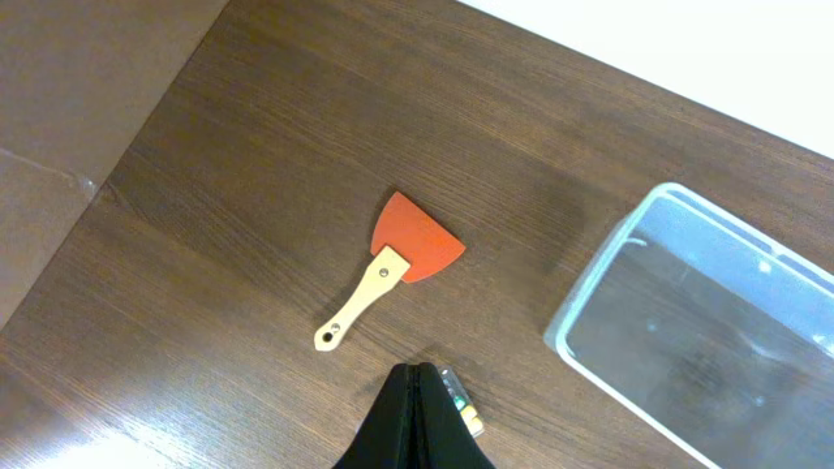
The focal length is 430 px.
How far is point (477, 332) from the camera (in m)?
0.447
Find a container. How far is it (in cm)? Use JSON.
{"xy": [693, 323], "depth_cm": 43.9}
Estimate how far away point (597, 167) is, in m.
0.479
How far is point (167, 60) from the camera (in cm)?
51.5
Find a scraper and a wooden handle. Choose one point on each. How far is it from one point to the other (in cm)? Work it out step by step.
Scraper: pixel (415, 248), depth ≈ 45.8 cm
Wooden handle: pixel (388, 266), depth ≈ 45.0 cm
Gap across the image ≈ 3.4 cm
Depth gap = 45.8 − 45.0 = 0.8 cm
Straight-line distance = √(gap across the image² + depth gap²) = √(3.4² + 0.8²) = 3.5 cm
